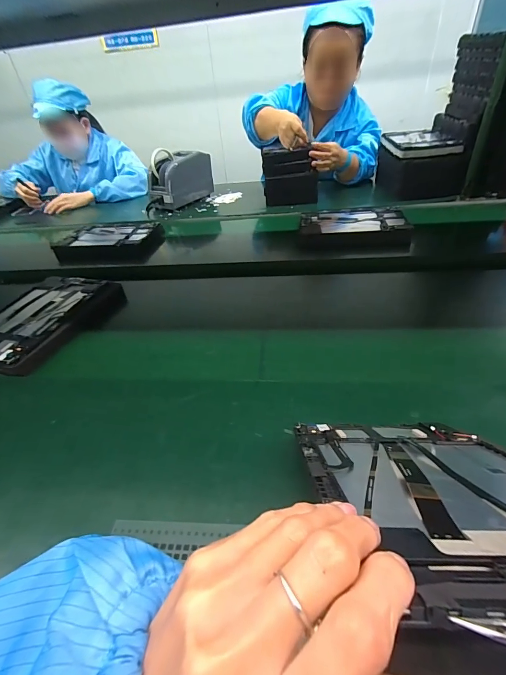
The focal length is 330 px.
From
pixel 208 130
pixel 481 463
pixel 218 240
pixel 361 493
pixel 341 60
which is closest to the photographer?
pixel 361 493

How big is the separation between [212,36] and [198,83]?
0.24m

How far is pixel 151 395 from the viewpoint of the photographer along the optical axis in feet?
1.34

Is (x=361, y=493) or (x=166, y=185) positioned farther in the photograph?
(x=166, y=185)

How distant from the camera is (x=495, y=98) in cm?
73.8

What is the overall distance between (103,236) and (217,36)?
156.8 centimetres

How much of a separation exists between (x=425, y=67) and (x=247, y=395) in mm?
2122

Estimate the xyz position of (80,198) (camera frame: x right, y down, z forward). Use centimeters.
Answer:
(-64.6, -51.9, 121.8)

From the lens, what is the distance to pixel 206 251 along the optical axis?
1226 mm

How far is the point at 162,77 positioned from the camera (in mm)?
1913

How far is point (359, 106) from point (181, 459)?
1.18 m

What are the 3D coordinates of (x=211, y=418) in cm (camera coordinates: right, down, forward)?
(-5.0, 9.6, 38.6)

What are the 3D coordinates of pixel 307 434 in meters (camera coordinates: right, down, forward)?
(0.049, 0.088, 0.295)

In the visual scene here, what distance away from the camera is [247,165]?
2143 mm

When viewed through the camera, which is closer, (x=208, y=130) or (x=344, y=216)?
(x=344, y=216)

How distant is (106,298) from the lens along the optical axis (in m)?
0.62

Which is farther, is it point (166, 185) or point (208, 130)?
point (208, 130)

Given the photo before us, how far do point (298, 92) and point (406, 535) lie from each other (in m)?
1.26

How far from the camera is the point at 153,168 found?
3.276ft

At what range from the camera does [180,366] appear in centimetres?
45.7

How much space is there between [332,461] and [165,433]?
0.696 ft

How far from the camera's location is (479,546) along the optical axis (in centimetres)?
13.0

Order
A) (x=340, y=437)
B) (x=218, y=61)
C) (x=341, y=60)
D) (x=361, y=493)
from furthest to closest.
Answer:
(x=218, y=61)
(x=341, y=60)
(x=340, y=437)
(x=361, y=493)
